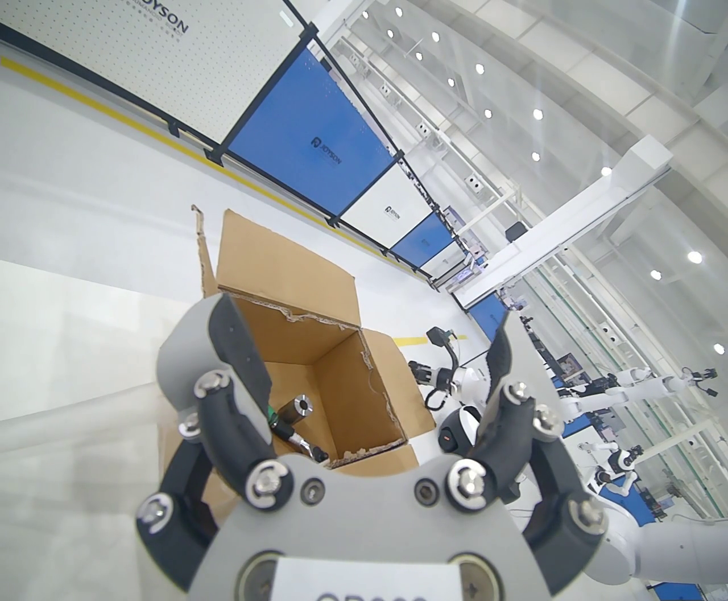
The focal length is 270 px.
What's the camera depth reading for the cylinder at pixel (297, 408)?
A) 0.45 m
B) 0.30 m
A)

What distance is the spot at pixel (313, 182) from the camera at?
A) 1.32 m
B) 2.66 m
B)

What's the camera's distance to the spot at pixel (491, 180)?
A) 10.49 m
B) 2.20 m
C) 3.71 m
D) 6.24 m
D)

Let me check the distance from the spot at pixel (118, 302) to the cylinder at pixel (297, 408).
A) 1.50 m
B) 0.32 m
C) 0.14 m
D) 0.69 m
B)

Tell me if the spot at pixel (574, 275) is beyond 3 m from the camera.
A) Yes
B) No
A)

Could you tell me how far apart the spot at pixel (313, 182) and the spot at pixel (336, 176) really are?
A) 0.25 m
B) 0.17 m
A)

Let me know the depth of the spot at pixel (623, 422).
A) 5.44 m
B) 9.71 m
A)

